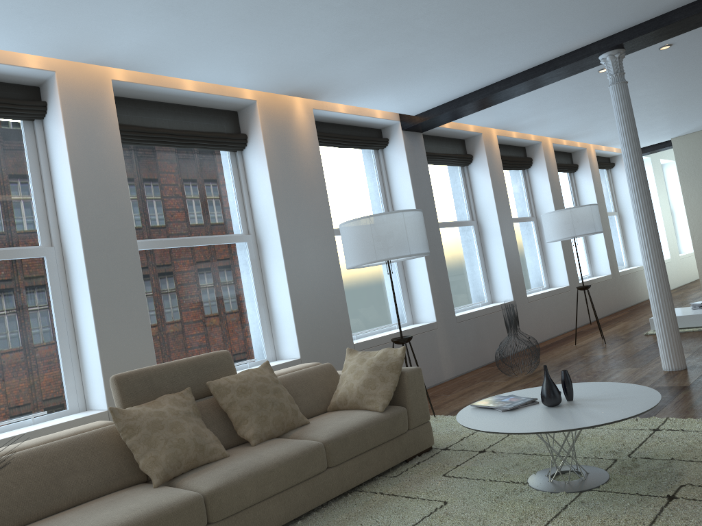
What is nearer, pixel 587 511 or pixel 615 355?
pixel 587 511

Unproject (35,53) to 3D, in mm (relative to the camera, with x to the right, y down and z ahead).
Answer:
(-1990, -1323, 3840)

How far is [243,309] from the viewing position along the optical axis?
5.37m

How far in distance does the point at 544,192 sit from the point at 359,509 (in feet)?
24.8

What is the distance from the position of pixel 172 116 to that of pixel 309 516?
3.42m

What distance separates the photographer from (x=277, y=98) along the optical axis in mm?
5614

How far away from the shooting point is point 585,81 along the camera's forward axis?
6647 millimetres

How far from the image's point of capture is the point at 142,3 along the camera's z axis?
11.4 feet

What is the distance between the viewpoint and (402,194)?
7.04 metres

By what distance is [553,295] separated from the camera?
910 centimetres

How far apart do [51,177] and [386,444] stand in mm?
2978

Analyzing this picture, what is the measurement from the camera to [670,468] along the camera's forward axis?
10.0ft

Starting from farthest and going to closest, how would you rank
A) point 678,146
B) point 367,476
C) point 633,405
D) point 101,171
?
point 678,146
point 101,171
point 367,476
point 633,405

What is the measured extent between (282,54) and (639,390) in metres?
3.28

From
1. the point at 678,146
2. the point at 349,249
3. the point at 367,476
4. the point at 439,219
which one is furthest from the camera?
the point at 678,146

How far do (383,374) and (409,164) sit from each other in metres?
3.50

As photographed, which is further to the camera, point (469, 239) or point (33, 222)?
point (469, 239)

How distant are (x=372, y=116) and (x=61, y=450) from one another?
4709 millimetres

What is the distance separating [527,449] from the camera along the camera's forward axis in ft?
12.3

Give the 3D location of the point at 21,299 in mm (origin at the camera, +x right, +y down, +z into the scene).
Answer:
(-2206, 246, 4071)

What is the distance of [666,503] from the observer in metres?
2.66

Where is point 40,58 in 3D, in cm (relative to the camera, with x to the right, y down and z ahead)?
(-208, -138, 409)

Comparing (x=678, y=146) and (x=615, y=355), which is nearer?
(x=615, y=355)
